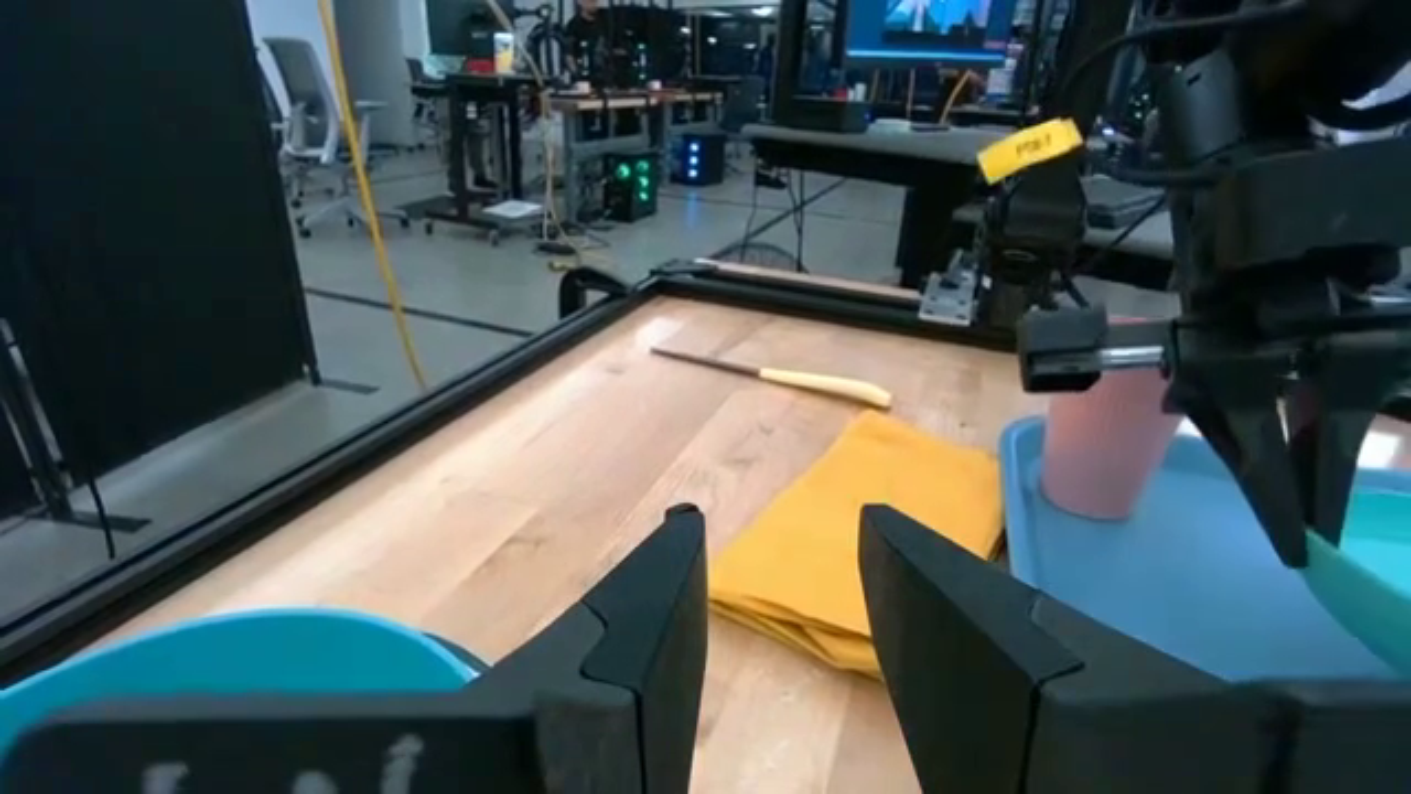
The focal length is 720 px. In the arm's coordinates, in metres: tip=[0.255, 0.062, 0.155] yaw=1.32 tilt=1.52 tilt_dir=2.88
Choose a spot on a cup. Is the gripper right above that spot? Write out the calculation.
Cup: at (1110, 428)
Where the gripper would land: below the picture
Offset right in the picture ≈ 0.221 m
Offset up in the picture ≈ 0.267 m
Picture right, in the arm's axes = (cos(yaw), sin(yaw)) = (cos(1.32), sin(1.32)) = (0.248, 0.969)
Picture up, in the arm's axes = (-sin(yaw), cos(yaw)) = (-0.969, 0.248)
Move = offset right × picture right + offset up × picture up = 0.221 × (0.248, 0.969) + 0.267 × (-0.969, 0.248) = (-0.204, 0.280) m
New position = tip + move = (0.255, 0.062) + (-0.204, 0.280) = (0.051, 0.342) m
Distance to move = √((-0.204)² + 0.280²) = 0.346 m
Lined up (within 0.02 m)? 0.346 ≥ 0.02, so no
